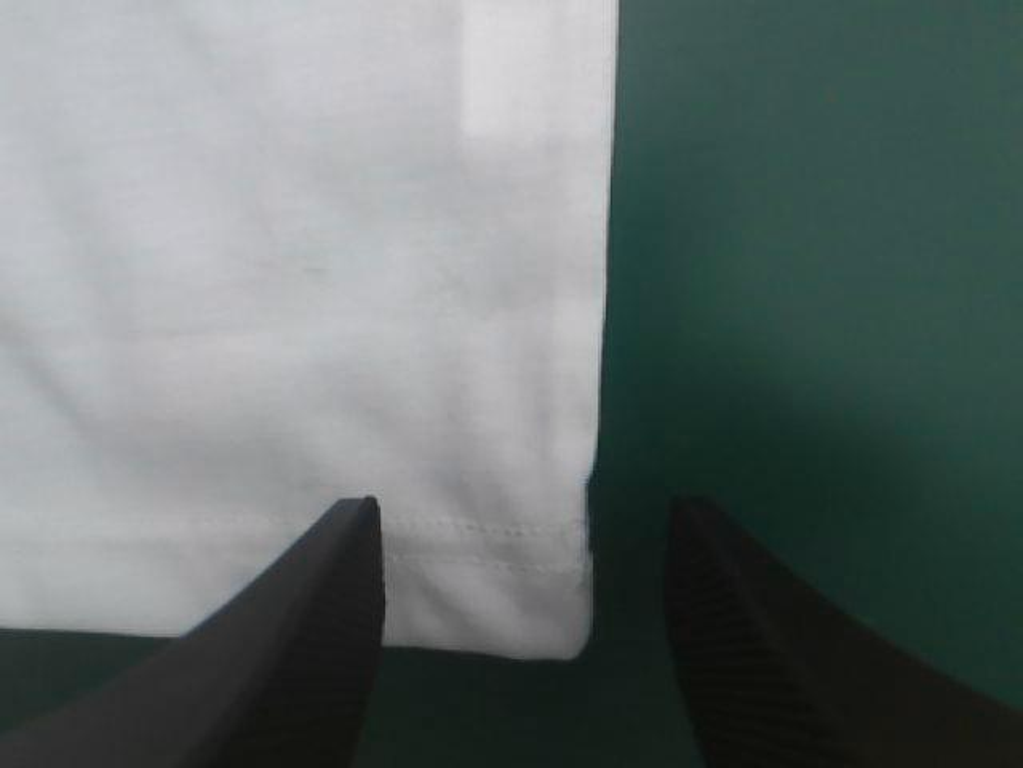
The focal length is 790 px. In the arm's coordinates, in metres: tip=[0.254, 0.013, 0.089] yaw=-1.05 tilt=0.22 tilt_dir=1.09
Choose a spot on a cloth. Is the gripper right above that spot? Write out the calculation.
Cloth: pixel (304, 228)
Where the gripper would land: (528, 516)
Offset right in the picture ≈ -0.040 m
Offset up in the picture ≈ 0.049 m
Picture right, in the arm's axes = (cos(yaw), sin(yaw)) = (cos(-1.05), sin(-1.05)) = (0.498, -0.867)
Picture up, in the arm's axes = (-sin(yaw), cos(yaw)) = (0.867, 0.498)
Move = offset right × picture right + offset up × picture up = -0.040 × (0.498, -0.867) + 0.049 × (0.867, 0.498) = (0.023, 0.059) m
Target = tip + move = (0.254, 0.013) + (0.023, 0.059) = (0.277, 0.072) m
Length of the move = √(0.023² + 0.059²) = 0.063 m
Lined up (within 0.02 m)? 0.063 ≥ 0.02, so no
